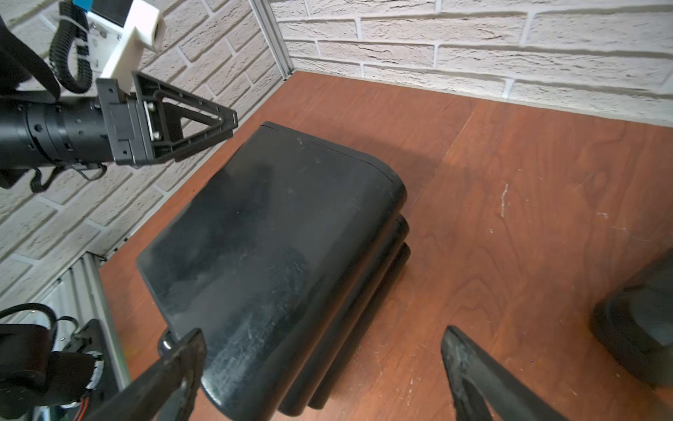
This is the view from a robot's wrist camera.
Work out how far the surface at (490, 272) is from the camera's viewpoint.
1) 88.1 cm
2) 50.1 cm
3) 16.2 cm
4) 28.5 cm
4) 28.5 cm

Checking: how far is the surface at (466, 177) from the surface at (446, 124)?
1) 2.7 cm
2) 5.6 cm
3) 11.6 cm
3) 11.6 cm

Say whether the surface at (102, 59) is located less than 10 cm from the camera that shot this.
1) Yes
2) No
2) No

